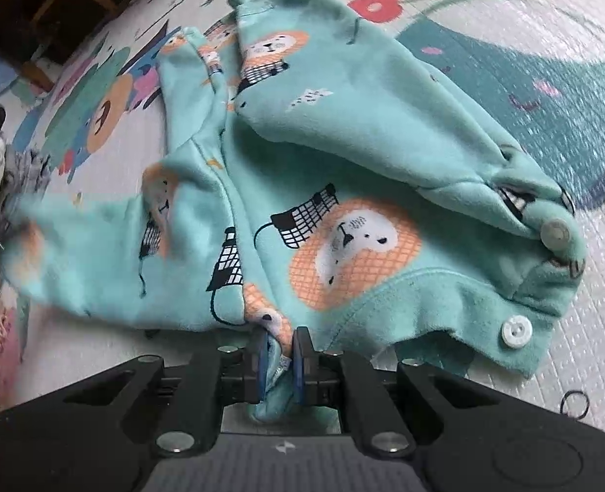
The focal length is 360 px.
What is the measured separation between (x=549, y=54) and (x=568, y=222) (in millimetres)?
128

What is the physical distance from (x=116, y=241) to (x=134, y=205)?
0.030m

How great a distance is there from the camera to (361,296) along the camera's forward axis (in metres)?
0.144

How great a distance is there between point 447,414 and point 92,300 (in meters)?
0.239

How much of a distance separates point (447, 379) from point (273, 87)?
0.180 metres

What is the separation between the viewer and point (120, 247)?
0.233 meters

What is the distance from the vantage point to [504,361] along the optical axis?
12.0 centimetres

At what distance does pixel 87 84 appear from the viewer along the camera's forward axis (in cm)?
61.6

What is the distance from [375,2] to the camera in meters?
0.250

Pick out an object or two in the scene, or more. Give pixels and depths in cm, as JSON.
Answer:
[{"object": "teal garment", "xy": [337, 174], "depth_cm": 17.8}]

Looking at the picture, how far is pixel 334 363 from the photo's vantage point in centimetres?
10.1

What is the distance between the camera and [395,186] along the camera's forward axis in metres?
0.160

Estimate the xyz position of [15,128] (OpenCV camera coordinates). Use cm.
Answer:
(-87.2, -36.7, 81.5)

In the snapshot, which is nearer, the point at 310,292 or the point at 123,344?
the point at 310,292

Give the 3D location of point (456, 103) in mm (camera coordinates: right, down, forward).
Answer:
(71, -65, 147)

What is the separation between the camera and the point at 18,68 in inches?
32.73

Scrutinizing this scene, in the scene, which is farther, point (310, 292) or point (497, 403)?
point (310, 292)

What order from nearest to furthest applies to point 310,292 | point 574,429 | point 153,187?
point 574,429 → point 310,292 → point 153,187
